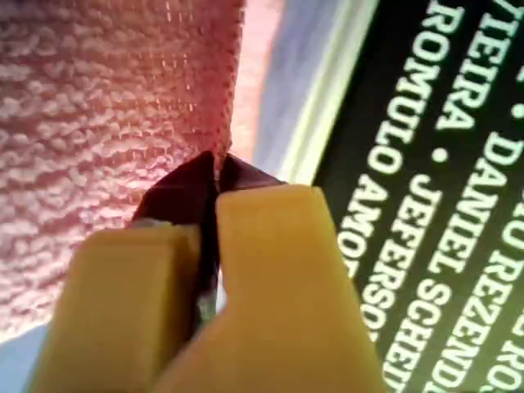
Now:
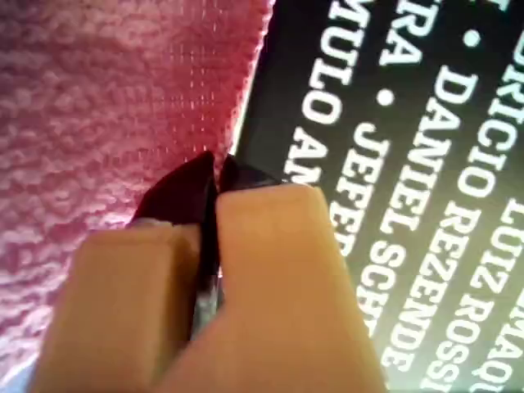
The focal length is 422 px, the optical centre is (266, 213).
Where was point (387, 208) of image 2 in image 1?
[436, 250]
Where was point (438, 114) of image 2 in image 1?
[486, 172]
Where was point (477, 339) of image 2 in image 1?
[518, 387]
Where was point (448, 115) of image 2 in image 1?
[495, 173]
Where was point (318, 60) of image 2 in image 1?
[385, 123]
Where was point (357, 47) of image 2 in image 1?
[418, 113]
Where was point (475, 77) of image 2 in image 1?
[521, 143]
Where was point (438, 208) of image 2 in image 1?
[483, 255]
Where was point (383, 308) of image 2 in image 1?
[427, 342]
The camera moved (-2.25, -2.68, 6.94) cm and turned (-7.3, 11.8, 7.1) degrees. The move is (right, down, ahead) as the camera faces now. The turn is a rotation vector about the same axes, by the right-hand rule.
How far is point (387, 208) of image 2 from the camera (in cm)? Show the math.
Match in image 1: (436, 250)
Lens distortion: small
Corrected for the turn = (436, 250) rotated by (7.3, -11.8, -7.1) degrees = (341, 181)
Parallax in x = 341 - 387 = -46 px
Pixels from centre = 341 - 266 = 75 px
Depth = (focal length * move right - pixels from centre * move ahead) / parallax = (422 * (-2.25) - 75 * 6.94) / (-46) = (-949.5 - 520.5) / (-46) = -1470 / (-46) = 32.0 cm
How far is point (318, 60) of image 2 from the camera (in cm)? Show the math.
Match in image 1: (385, 123)
Lens distortion: small
Corrected for the turn = (385, 123) rotated by (7.3, -11.8, -7.1) degrees = (283, 60)
Parallax in x = 283 - 318 = -35 px
Pixels from centre = 283 - 266 = 17 px
Depth = (focal length * move right - pixels from centre * move ahead) / parallax = (422 * (-2.25) - 17 * 6.94) / (-35) = (-949.5 - 117.98) / (-35) = -1067.48 / (-35) = 30.5 cm
